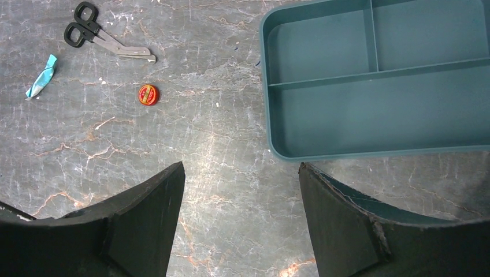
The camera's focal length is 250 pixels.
How far back from the lens is the small red-gold tin at pixel (148, 94), in centimeters? Tell me briefly.
About 30.2 cm from the camera.
Give me the width of the small red-gold tin at pixel (148, 94), please. Answer in centimeters. Tell me briefly.
Somewhere near 2.6 cm.
How far from the camera would you say the teal tray at pixel (377, 63) is, in centimeters? Tell me briefly.
About 23.7 cm.
